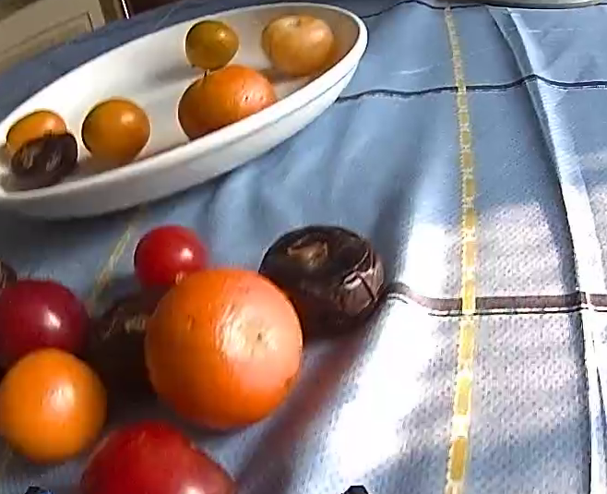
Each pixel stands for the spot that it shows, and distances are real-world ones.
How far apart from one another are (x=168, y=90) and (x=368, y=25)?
6.30 inches

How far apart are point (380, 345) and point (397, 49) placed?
0.830 ft

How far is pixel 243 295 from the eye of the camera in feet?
0.50

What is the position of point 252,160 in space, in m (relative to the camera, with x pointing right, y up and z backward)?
(-0.025, 0.044, -0.283)

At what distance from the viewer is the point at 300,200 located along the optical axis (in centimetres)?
24.8

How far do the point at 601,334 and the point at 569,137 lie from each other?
118mm

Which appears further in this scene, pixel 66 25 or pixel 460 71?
pixel 66 25

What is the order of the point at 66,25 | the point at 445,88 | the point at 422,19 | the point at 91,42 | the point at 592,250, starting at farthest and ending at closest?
the point at 66,25 → the point at 91,42 → the point at 422,19 → the point at 445,88 → the point at 592,250

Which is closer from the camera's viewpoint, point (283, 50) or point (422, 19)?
point (283, 50)

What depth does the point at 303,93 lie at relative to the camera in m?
0.24

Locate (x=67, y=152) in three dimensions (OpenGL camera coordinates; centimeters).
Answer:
(-13.3, 5.8, -30.7)

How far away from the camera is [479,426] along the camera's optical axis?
143 millimetres

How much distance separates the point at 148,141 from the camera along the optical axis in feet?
1.07

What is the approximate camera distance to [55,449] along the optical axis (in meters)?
0.15

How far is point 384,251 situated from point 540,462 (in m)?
0.10

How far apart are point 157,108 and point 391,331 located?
0.26 meters

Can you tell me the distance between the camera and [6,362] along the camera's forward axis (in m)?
0.18

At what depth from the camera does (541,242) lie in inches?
7.60

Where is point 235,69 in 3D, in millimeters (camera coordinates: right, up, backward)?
(-29, 83, -256)

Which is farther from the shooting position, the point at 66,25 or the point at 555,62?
the point at 66,25

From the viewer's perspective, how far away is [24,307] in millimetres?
177

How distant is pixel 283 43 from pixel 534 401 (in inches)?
10.04

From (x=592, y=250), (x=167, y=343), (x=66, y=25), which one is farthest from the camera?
(x=66, y=25)
